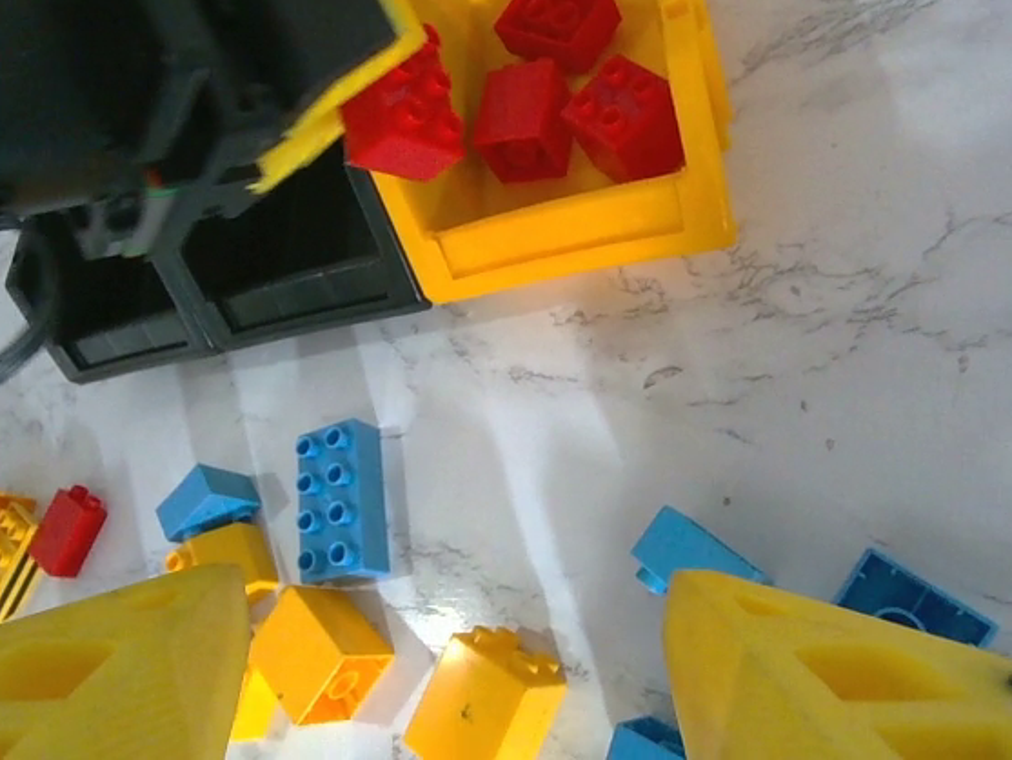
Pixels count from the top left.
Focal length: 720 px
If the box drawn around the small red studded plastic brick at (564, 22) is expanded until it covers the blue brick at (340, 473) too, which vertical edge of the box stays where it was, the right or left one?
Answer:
right
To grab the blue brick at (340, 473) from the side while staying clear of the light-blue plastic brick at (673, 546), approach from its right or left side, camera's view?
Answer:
left
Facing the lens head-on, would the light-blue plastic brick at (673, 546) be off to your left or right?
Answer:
left
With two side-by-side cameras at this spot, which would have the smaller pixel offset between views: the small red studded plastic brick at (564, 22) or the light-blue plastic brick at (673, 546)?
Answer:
the small red studded plastic brick
